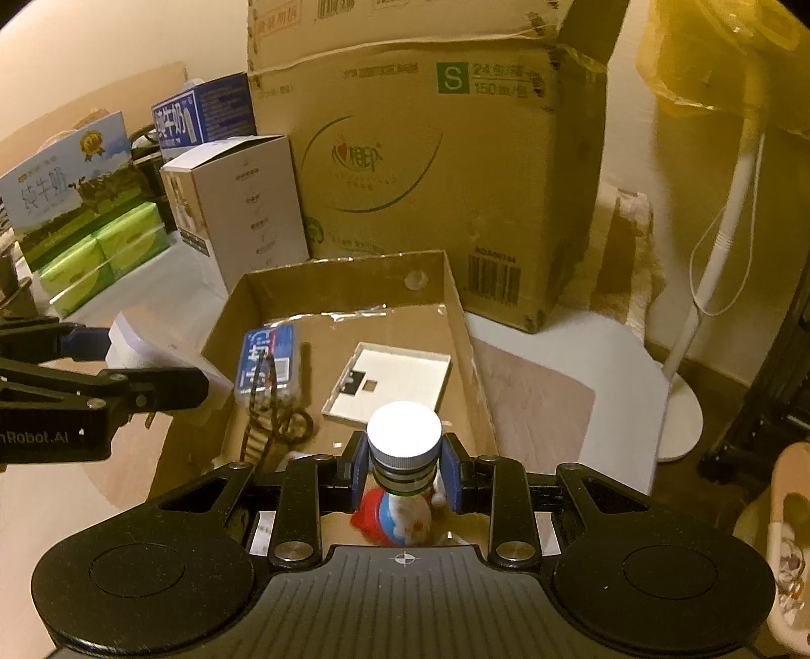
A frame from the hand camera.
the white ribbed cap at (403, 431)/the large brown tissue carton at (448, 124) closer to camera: the white ribbed cap
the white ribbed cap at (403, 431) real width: 2.6 centimetres
